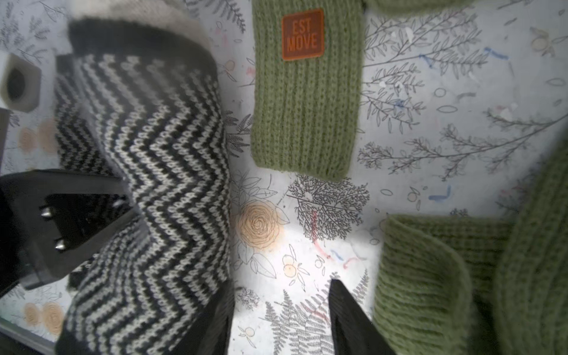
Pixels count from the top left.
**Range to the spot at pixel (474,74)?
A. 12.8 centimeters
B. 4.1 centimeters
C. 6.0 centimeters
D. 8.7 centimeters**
A

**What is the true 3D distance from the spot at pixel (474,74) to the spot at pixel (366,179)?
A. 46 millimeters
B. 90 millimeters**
B

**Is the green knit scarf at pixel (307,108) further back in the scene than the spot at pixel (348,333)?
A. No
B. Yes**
B

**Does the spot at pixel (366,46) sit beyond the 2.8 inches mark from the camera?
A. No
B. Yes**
B

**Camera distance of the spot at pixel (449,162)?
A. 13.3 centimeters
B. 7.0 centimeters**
A

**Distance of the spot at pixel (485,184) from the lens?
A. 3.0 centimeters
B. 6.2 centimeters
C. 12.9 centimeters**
C

